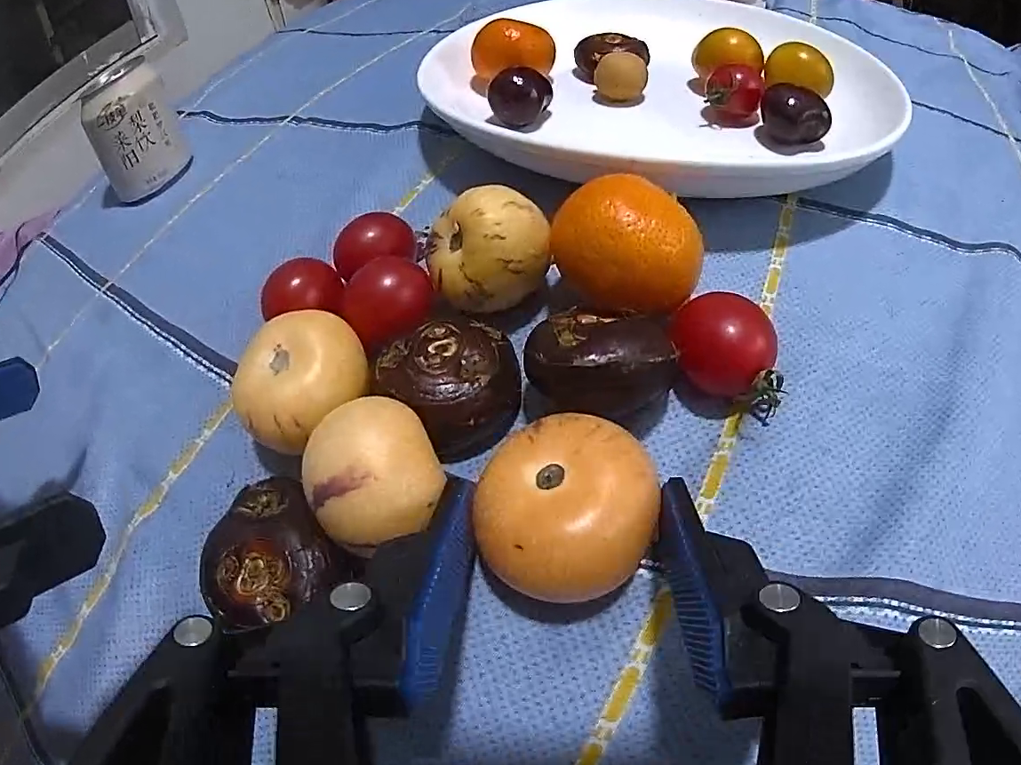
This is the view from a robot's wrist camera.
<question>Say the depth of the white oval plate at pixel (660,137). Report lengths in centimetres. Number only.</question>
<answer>24.1</answer>
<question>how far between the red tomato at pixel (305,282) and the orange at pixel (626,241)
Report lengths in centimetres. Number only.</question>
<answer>10.5</answer>
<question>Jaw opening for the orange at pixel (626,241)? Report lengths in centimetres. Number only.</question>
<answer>4.6</answer>
